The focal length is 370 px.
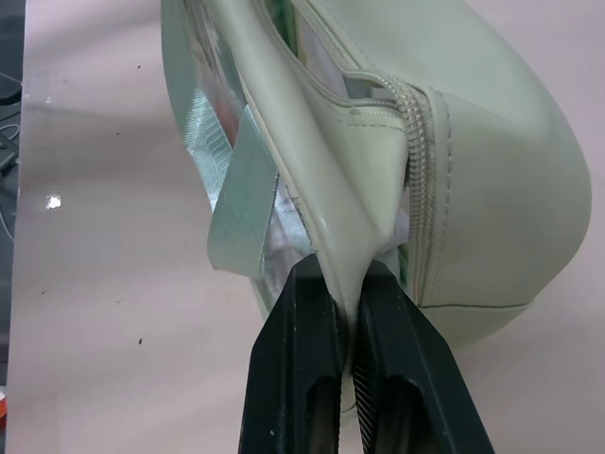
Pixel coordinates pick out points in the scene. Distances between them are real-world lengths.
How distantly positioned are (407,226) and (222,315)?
0.149 metres

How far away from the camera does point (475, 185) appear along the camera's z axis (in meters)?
0.085

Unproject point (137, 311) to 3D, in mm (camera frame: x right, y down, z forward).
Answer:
(-92, 49, 214)

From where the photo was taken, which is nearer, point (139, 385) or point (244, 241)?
point (244, 241)

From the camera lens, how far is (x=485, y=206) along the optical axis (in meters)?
0.089

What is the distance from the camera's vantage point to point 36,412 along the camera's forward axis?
188 millimetres

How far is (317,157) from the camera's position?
76 mm

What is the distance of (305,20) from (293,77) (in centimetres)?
3.4

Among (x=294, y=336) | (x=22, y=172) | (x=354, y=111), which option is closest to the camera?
(x=294, y=336)

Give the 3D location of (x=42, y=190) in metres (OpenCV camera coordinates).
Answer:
(-0.186, -0.026, 0.268)

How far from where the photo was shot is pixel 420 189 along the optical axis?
0.265ft

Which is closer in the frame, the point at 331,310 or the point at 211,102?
the point at 331,310

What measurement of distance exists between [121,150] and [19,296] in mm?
123

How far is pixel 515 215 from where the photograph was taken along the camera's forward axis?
93mm

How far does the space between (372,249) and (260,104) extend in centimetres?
3.9

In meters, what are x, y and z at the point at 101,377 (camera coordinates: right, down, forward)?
(-0.104, 0.080, 0.197)

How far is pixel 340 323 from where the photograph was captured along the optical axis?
7.0cm

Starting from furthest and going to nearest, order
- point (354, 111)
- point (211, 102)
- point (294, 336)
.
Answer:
point (211, 102), point (354, 111), point (294, 336)

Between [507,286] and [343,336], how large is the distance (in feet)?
0.216

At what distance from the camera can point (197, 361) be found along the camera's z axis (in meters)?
0.197

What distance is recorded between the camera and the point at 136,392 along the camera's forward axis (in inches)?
7.54

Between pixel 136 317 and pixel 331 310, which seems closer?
pixel 331 310

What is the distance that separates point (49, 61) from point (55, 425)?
0.332m
